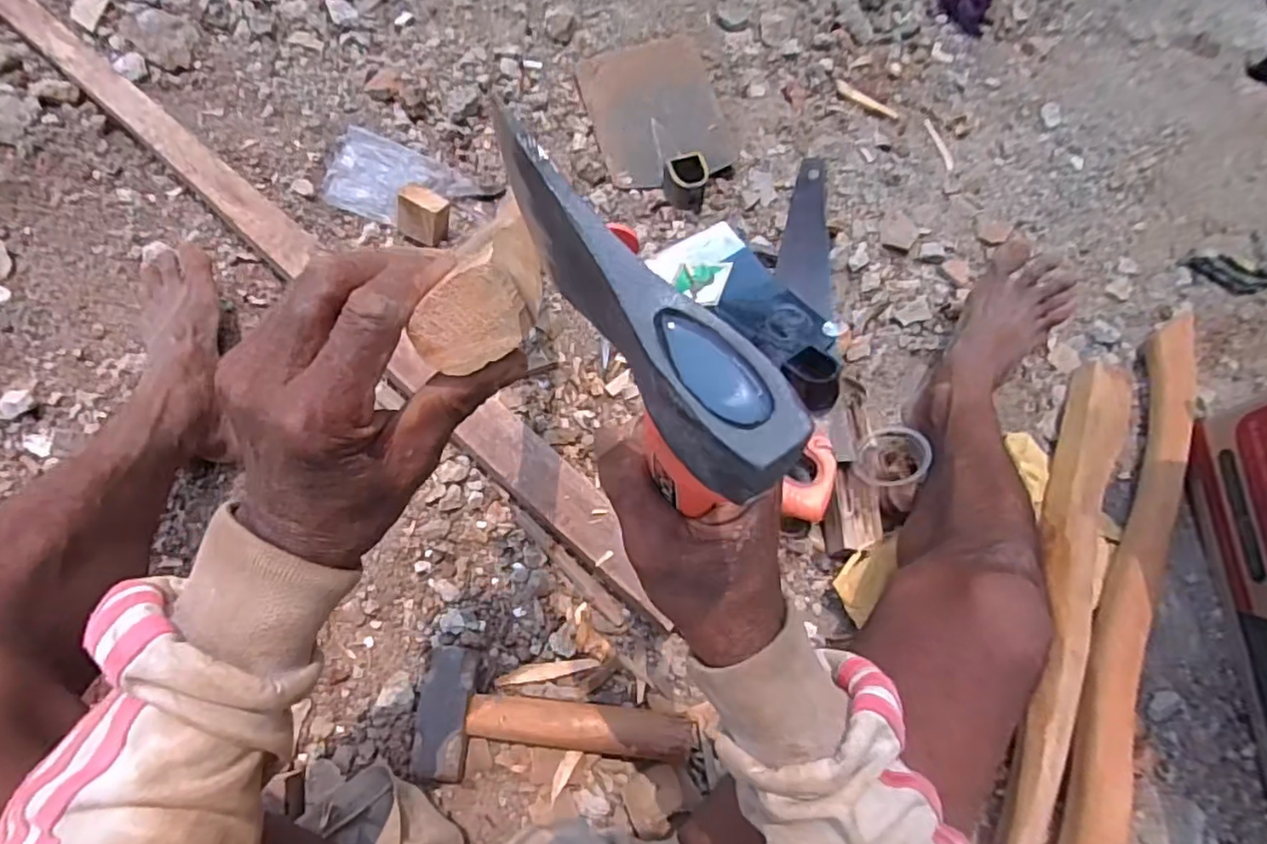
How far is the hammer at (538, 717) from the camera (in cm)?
57.8
